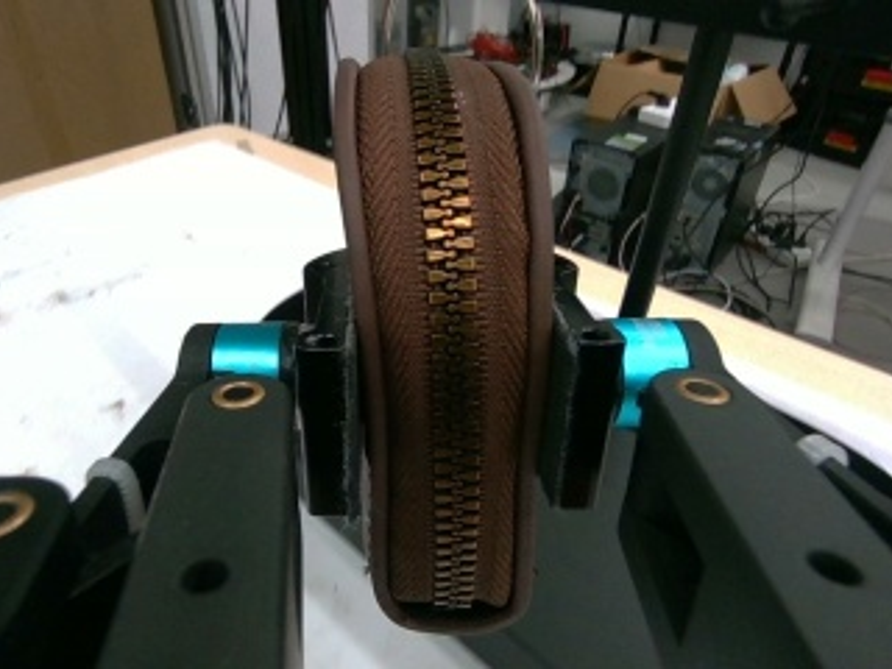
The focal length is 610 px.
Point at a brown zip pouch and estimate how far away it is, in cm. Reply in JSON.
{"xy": [439, 132], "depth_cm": 8.7}
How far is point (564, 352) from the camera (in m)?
0.087
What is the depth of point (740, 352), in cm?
34.7
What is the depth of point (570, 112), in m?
2.831
